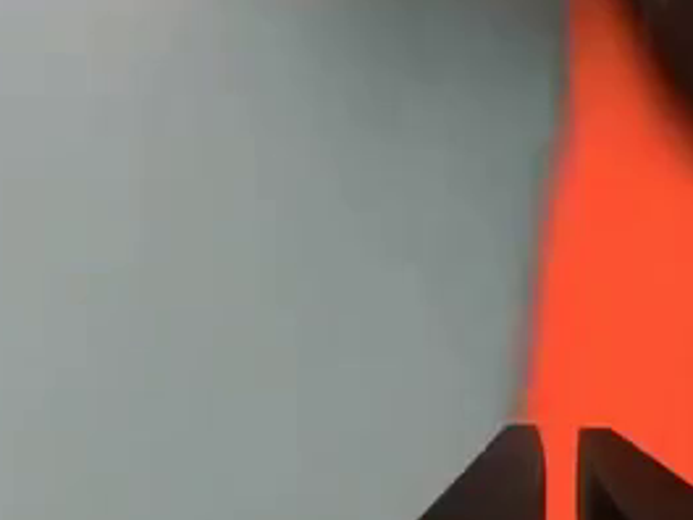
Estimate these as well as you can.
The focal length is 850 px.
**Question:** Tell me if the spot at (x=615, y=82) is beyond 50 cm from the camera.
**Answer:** Nope.

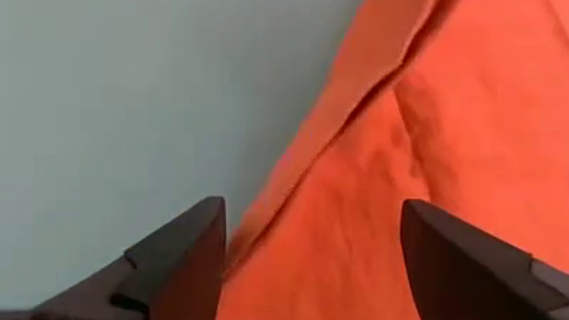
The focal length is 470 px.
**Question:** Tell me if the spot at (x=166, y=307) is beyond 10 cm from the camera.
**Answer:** Nope.

